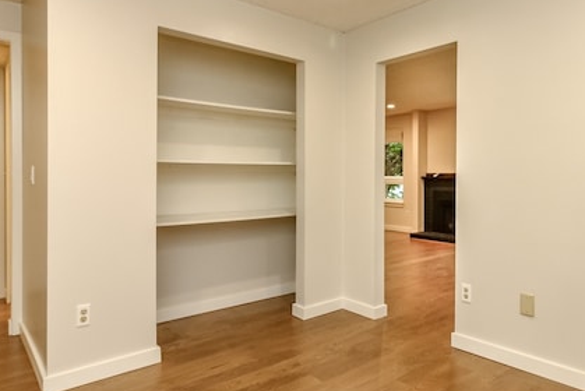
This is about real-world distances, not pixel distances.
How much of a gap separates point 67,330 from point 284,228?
2.15 metres

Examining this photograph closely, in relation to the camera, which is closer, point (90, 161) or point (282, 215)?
point (90, 161)

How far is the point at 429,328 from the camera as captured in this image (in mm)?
3264

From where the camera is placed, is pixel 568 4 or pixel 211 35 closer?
pixel 568 4

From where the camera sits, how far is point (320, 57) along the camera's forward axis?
11.9 ft

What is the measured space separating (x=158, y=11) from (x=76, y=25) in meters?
0.49

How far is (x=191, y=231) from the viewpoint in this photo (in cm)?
375

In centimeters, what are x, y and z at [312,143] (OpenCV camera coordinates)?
(16, -40, 359)

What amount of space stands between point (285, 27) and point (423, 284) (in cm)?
287

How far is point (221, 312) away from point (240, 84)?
1887 mm

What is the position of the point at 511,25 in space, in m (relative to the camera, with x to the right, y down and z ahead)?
(1.26, -0.97, 2.62)

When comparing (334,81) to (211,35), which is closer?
(211,35)

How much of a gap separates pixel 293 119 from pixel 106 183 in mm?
1962

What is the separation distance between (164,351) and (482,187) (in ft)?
7.35

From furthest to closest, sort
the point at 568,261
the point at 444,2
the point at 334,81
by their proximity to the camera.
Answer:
the point at 334,81 → the point at 444,2 → the point at 568,261

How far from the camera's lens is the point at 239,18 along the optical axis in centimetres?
319

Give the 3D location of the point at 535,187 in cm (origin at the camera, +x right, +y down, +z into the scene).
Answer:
(137, -4, 250)

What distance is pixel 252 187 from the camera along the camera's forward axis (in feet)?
13.2

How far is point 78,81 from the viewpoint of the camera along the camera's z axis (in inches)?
100

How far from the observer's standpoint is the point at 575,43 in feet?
7.66

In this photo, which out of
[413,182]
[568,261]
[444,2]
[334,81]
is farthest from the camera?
[413,182]

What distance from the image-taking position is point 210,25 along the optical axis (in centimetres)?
306

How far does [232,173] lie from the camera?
3.90m
